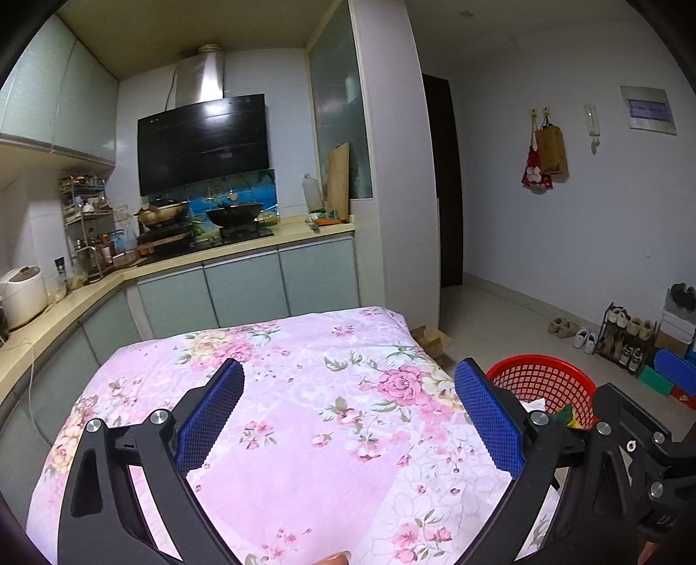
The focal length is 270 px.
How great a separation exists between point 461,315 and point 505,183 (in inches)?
45.11

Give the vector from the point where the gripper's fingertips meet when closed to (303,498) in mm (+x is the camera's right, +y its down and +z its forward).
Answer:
(-42, 168, 67)

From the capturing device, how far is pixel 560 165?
1194 millimetres

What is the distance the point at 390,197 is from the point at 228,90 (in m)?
1.36

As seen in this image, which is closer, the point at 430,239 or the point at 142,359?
the point at 142,359

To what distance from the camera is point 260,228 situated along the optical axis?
148.1cm

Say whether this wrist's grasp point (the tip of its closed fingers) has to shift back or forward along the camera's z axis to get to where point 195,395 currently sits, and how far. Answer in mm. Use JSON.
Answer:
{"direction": "back", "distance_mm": 55}

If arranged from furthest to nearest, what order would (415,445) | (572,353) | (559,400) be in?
1. (572,353)
2. (559,400)
3. (415,445)

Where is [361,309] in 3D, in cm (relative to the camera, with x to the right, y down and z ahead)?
(3.2, 4.6, 59.0)

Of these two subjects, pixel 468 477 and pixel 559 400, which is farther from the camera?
pixel 559 400

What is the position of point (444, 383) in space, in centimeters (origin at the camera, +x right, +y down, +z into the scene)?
(13.5, 13.1, 33.7)

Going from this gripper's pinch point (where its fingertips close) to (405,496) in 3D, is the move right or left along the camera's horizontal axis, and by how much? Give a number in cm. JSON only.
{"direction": "right", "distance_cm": 5.4}

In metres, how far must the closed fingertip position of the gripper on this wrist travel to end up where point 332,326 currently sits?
0.40

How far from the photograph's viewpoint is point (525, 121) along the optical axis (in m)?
1.38

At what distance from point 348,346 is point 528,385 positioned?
1.110ft

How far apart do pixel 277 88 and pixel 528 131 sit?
1.83 m

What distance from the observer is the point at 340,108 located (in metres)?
1.15

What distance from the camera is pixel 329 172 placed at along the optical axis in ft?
4.71

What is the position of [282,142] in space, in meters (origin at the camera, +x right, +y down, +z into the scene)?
(-0.426, -0.969, 1.553)

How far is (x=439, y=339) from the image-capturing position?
120.0cm

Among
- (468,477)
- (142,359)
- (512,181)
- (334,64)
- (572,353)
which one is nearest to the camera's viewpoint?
(468,477)

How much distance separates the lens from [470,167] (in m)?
2.07

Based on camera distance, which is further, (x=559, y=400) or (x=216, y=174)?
(x=216, y=174)

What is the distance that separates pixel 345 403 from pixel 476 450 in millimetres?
174

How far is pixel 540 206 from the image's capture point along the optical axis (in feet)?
5.09

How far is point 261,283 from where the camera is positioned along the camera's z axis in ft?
4.04

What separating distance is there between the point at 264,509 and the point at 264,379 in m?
0.22
